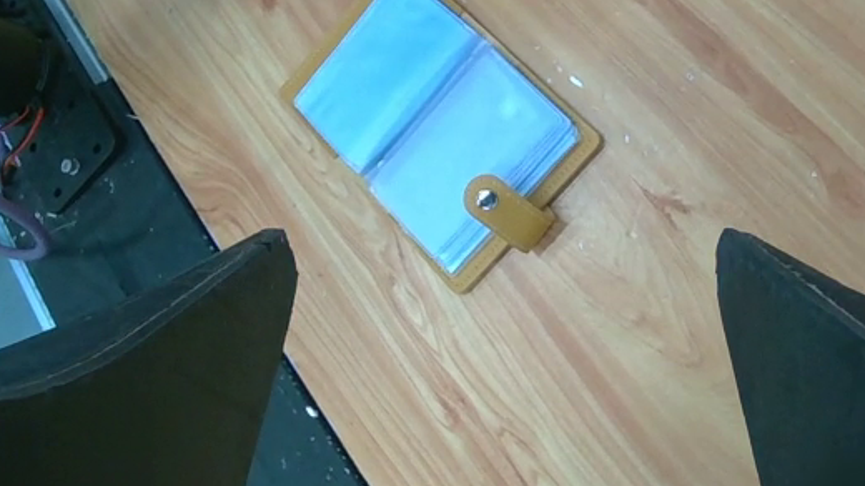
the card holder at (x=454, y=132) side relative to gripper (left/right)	left
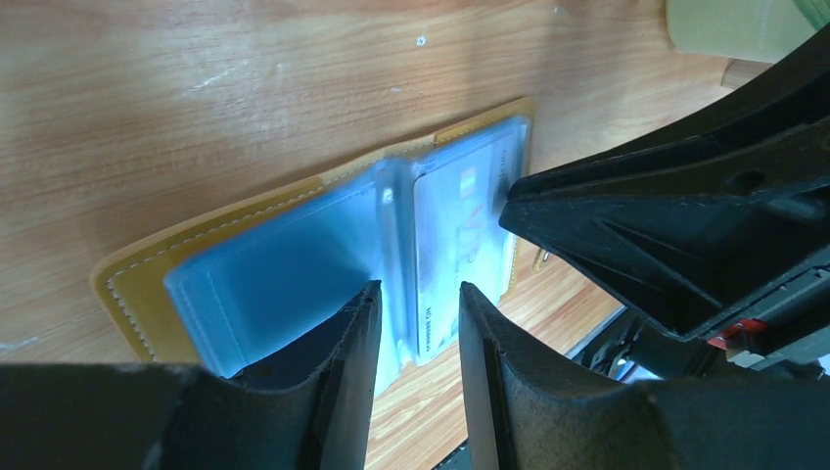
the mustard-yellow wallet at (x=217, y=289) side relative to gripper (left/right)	left
